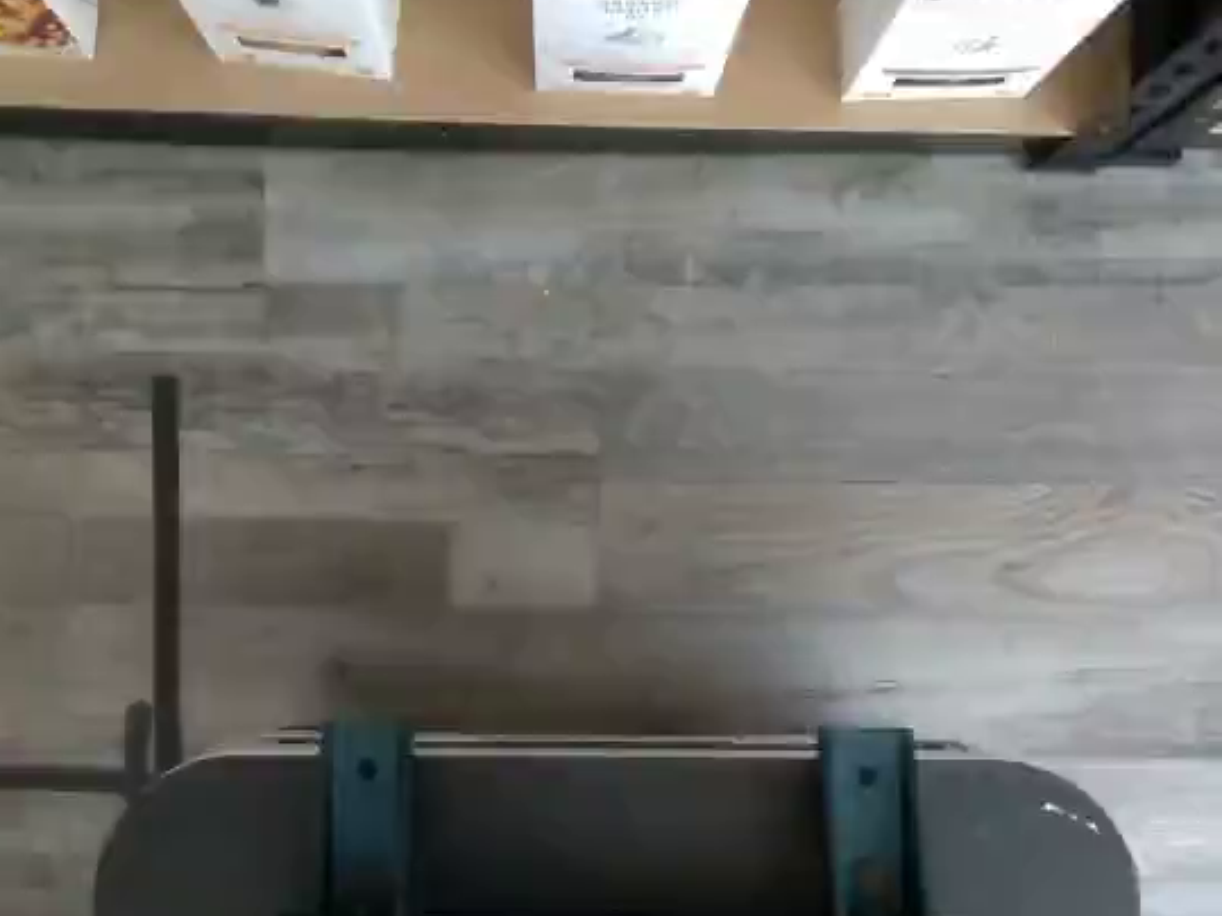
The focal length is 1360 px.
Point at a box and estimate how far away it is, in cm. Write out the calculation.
Position in the image: (917, 39)
Edges: (842, 40), (1080, 40)
Size in pixels = 1080 - 842 = 238 px
Real size ~ 14.4 cm
Distance = focal length * real size / size in pixels = 1360 * 14.4 / 238 = 82.3 cm
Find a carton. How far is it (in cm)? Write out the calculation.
Position in the image: (298, 26)
Edges: (200, 30), (395, 30)
Size in pixels = 395 - 200 = 195 px
Real size ~ 12.9 cm
Distance = focal length * real size / size in pixels = 1360 * 12.9 / 195 = 90.0 cm
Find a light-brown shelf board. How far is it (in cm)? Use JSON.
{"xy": [463, 66], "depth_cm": 93.1}
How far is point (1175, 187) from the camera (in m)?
1.011
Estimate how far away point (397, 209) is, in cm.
100.1
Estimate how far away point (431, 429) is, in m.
0.995
